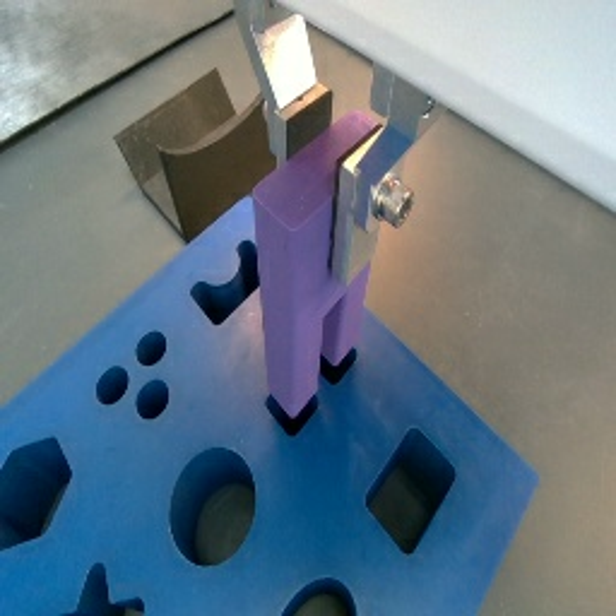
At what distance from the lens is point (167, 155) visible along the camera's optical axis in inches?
10.91

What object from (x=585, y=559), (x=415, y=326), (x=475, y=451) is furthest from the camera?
(x=415, y=326)

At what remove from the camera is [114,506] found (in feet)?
0.618

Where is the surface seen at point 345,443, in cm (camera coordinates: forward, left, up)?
(19.9, -2.4, -5.3)

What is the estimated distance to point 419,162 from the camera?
1.232 ft

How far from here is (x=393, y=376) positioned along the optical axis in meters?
0.216

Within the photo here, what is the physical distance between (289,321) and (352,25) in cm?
8.3

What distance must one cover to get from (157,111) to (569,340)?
0.385 m

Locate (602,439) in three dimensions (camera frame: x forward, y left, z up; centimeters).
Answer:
(24.8, -20.1, -6.4)

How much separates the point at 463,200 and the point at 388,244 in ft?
0.279

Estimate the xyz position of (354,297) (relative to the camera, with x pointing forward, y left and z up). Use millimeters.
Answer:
(177, -25, 5)

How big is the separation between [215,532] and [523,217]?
32.2 cm

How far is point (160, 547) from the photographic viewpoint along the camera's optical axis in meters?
0.179

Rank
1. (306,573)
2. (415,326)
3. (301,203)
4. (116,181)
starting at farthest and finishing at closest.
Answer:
(116,181)
(415,326)
(306,573)
(301,203)

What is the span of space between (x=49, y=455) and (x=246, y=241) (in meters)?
0.154

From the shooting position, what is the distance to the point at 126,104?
1.420ft

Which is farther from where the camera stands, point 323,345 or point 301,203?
point 323,345

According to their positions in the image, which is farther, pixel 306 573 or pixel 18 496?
pixel 18 496

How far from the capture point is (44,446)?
0.208 metres

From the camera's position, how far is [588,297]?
299 millimetres

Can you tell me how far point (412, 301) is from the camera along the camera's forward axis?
30.1cm

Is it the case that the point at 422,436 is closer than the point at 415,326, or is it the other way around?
the point at 422,436

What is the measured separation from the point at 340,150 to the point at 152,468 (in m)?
0.153
